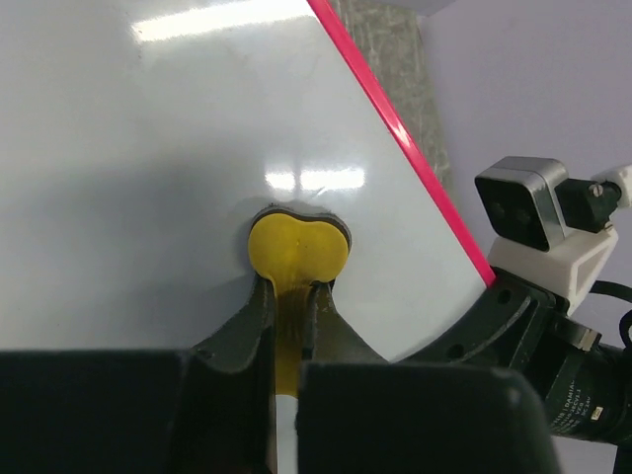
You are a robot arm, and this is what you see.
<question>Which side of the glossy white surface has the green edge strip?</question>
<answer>The edge strip is red, not green, and it runs along the right side of the surface.</answer>
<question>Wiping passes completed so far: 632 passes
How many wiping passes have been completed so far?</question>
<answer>So far, 632 passes have been completed.</answer>
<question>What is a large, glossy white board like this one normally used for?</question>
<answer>writing with dry-erase markers</answer>
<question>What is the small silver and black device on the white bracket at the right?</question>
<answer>It looks like a small camera.</answer>
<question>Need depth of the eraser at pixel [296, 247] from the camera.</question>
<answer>Roughly 13.1 cm from the viewpoint.</answer>
